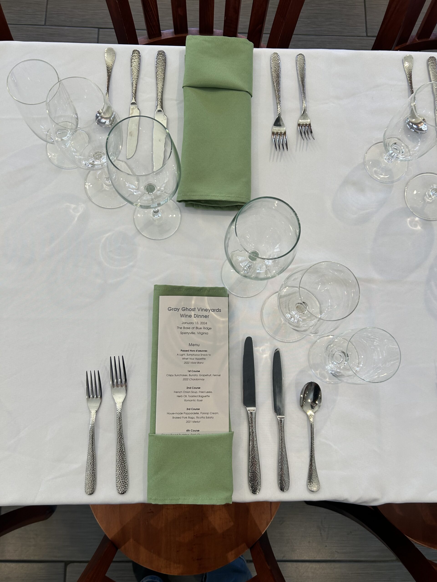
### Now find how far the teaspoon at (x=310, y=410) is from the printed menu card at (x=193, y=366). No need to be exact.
Approx. 7 in

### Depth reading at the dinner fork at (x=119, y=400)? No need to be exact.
Approx. 29 in

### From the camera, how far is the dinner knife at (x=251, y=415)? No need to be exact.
Approx. 29 in

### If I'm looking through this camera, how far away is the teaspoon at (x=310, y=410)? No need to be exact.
Approx. 29 in

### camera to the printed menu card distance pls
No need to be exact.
Approx. 29 in

